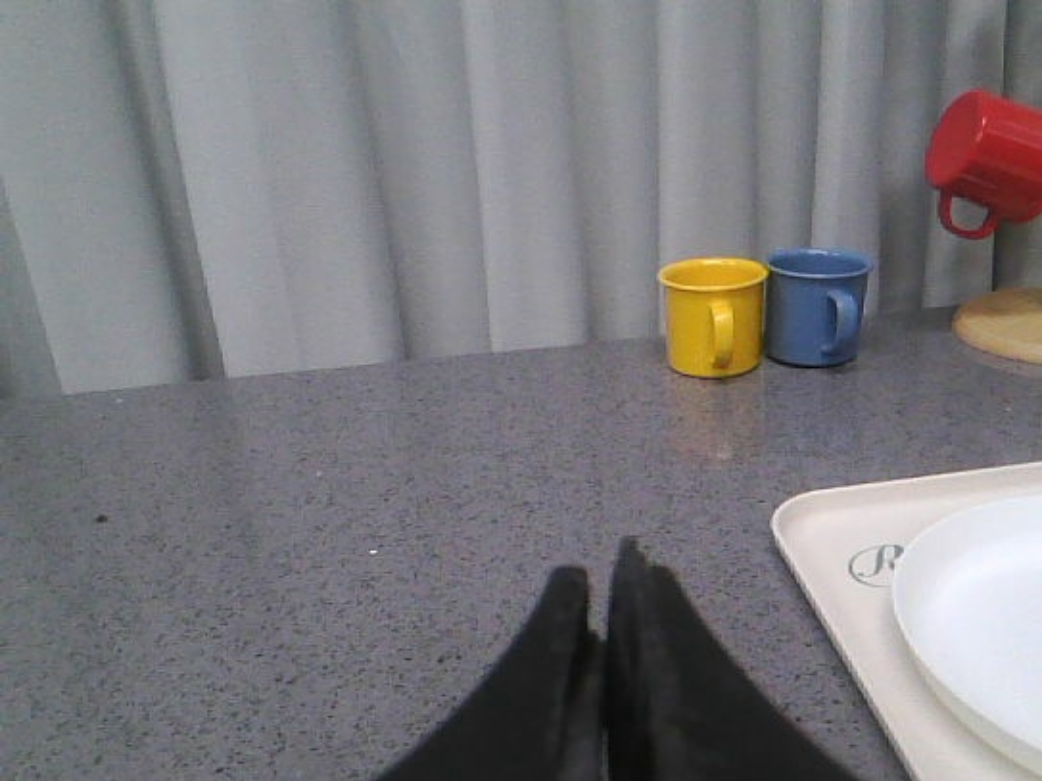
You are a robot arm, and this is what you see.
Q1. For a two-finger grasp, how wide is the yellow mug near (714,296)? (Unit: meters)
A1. 0.067

